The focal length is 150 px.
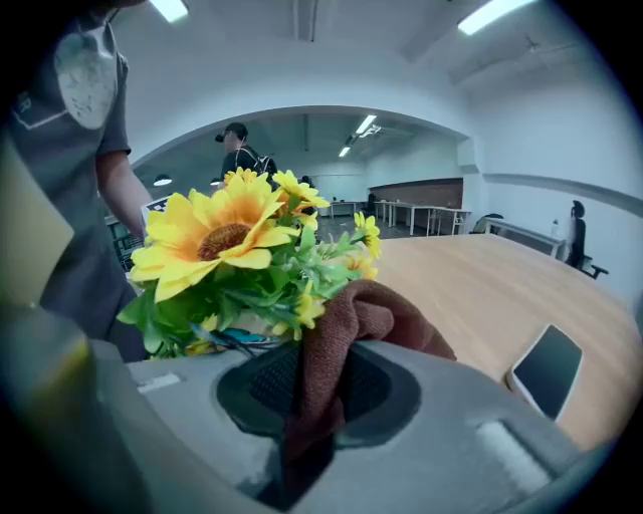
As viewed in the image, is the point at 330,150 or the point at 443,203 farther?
the point at 330,150

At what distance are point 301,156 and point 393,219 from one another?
396.8 centimetres

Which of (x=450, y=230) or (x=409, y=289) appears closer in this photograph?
(x=409, y=289)

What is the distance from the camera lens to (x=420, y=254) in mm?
386

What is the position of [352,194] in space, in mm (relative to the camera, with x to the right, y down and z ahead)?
(1054, -2387, 5438)

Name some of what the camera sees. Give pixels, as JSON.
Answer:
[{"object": "brown cloth", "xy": [347, 332]}]

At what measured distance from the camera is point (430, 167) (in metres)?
2.949

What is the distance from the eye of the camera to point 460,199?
2.395 metres

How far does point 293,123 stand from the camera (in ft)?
11.871

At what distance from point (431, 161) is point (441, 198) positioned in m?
0.963

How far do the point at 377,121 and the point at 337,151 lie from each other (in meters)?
2.340

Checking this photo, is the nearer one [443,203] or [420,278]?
[420,278]

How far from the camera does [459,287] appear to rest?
0.742 ft

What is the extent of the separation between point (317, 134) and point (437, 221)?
14.620 ft

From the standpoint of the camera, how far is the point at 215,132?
10.079 ft

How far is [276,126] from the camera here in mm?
3652

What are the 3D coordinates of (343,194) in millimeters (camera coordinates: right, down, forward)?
(707, -2369, 5419)

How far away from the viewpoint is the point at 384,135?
11.795 feet
